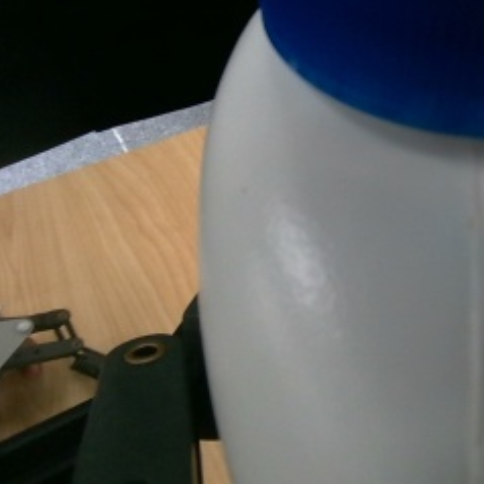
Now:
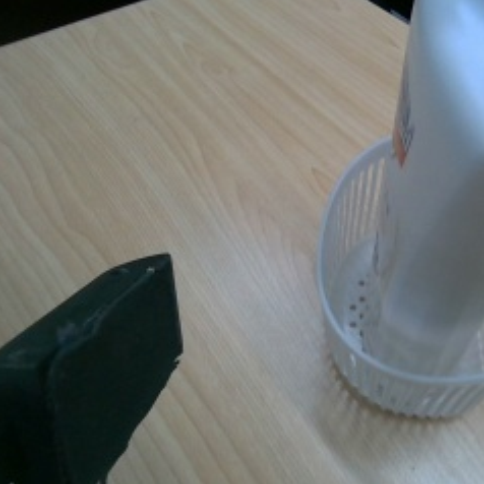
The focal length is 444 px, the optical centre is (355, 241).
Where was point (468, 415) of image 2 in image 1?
out of view
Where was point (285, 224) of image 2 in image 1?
hidden
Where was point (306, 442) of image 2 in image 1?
out of view
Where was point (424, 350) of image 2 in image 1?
out of view
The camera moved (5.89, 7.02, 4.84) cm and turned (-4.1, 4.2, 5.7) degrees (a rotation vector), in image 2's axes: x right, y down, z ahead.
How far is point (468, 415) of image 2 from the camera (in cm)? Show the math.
In image 1: out of view, so can't triangulate
Estimated depth ≈ 24.4 cm
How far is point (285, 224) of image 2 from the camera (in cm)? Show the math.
In image 1: hidden, so can't triangulate
Estimated depth ≈ 31.5 cm
